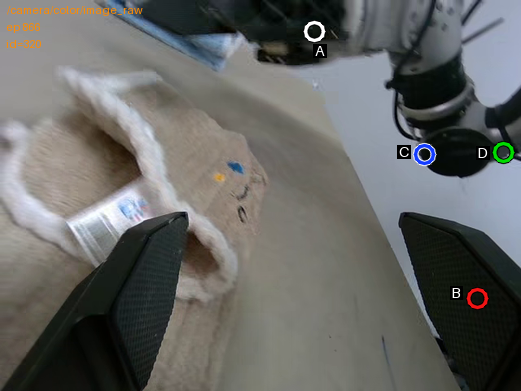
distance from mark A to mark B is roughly 15.2 cm
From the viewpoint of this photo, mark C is 35.1 cm away.
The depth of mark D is 32.4 cm.
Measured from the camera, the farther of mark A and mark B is mark A.
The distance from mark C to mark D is 7.4 cm.
